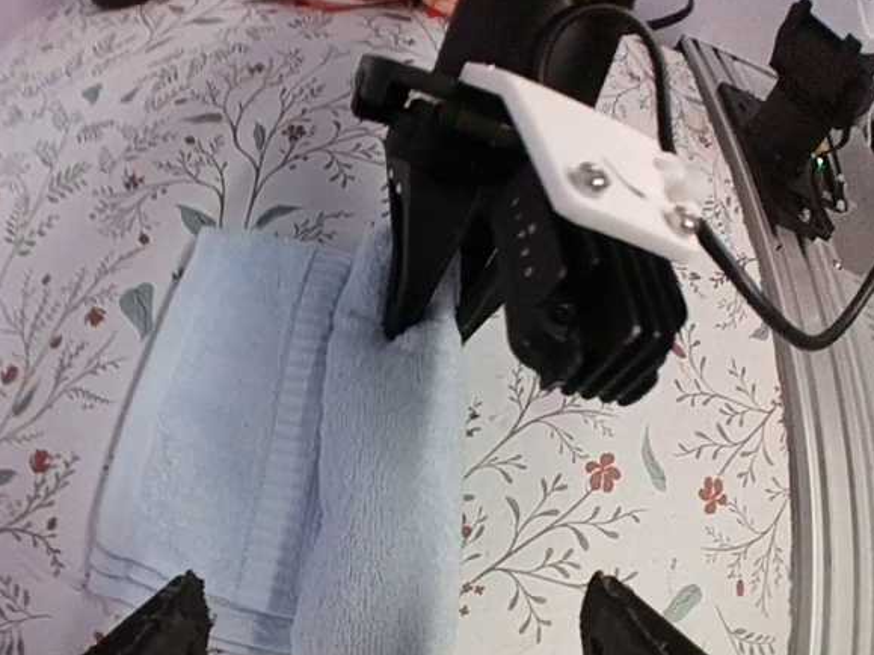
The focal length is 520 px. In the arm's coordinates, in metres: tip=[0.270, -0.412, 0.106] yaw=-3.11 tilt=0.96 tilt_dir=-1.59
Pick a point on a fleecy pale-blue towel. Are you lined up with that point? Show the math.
Fleecy pale-blue towel: at (286, 467)
Going straight down, the gripper lands at: (385, 609)
Offset right in the image ≈ -0.039 m
Offset up in the image ≈ 0.057 m
Image right, in the arm's axes = (cos(yaw), sin(yaw)) = (cos(-3.11), sin(-3.11)) = (-1.000, -0.032)
Image up, in the arm's axes = (-sin(yaw), cos(yaw)) = (0.032, -1.000)
Move = offset right · image right + offset up · image up = -0.039 · (-1.000, -0.032) + 0.057 · (0.032, -1.000) = (0.041, -0.056) m
New position = tip + move = (0.270, -0.412) + (0.041, -0.056) = (0.311, -0.468) m
Distance to move = √(0.041² + (-0.056)²) = 0.069 m
Lined up (within 0.02 m)? 0.069 ≥ 0.02, so no
